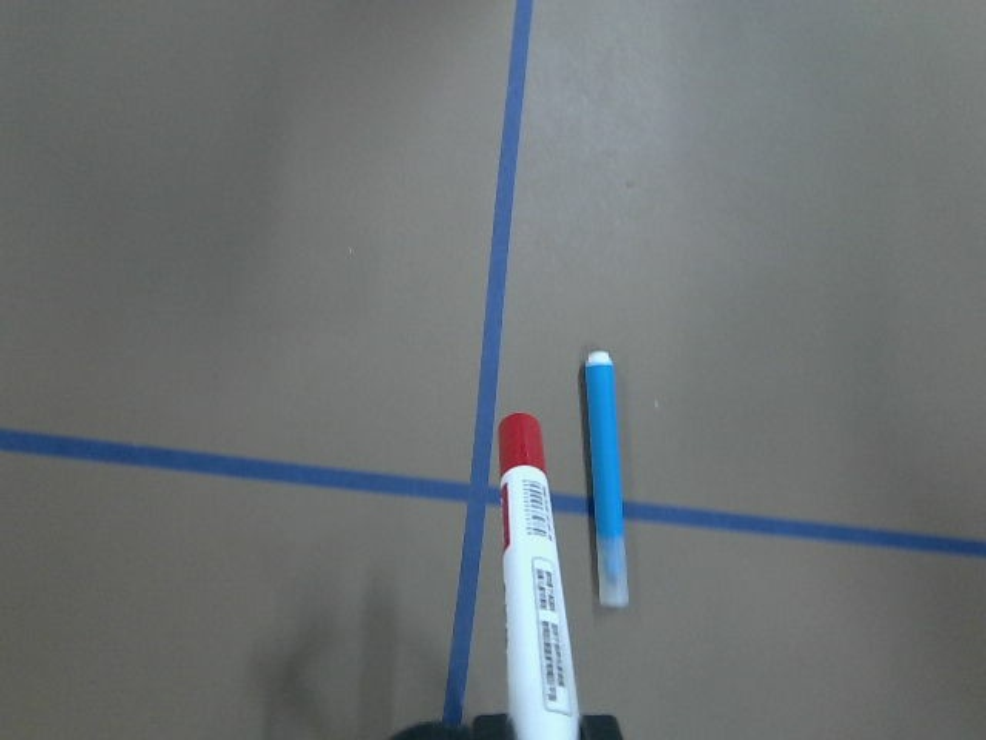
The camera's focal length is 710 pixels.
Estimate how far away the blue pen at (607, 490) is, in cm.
37.8
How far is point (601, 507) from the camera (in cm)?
38.4
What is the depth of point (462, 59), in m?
0.41
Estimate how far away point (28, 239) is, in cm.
35.2
